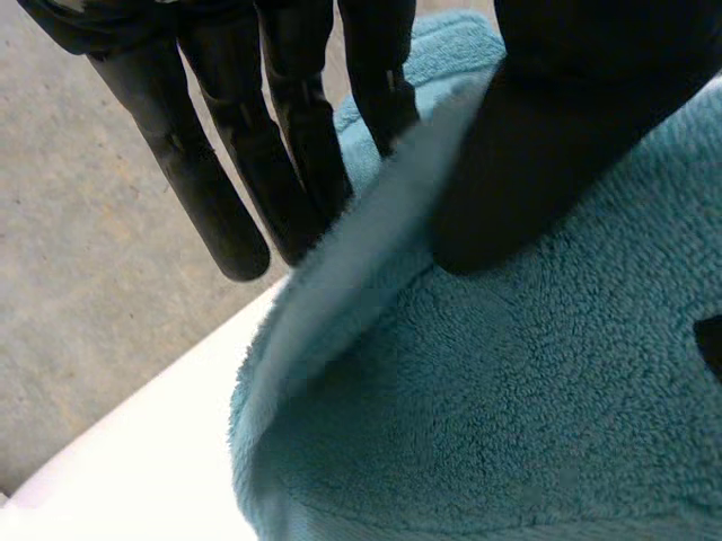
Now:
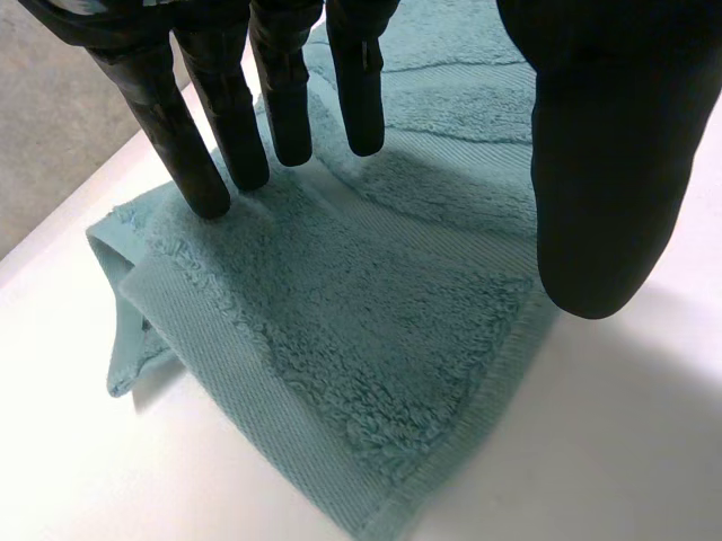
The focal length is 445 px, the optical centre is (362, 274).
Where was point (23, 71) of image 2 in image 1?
[135, 238]
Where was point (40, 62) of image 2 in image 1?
[155, 229]
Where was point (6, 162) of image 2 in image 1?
[91, 337]
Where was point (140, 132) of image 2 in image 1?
[247, 307]
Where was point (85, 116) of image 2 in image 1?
[189, 287]
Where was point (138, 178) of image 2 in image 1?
[225, 386]
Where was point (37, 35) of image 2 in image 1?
[160, 202]
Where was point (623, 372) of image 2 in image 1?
out of view
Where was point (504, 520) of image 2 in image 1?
out of view
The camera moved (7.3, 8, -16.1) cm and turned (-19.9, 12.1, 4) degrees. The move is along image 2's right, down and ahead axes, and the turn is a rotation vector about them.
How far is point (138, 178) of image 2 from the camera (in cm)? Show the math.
Match in image 1: (225, 386)
Lens distortion: small
Corrected for the turn = (225, 386) rotated by (19.9, -12.1, -4) degrees = (122, 245)
Disparity in y = 245 − 178 = 67 px
Pixels from centre = 245 − 274 = -29 px
Depth = (focal length × move down − pixels from centre × move ahead) / disparity = (445 × 8 − (-29) × (-16.1)) / 67 = (3560 − 466.9) / 67 = 3093.1 / 67 = 46.2 cm
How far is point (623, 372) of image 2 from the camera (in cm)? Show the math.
Match in image 1: out of view, so can't triangulate
Depth by eye ≈ 11.0 cm
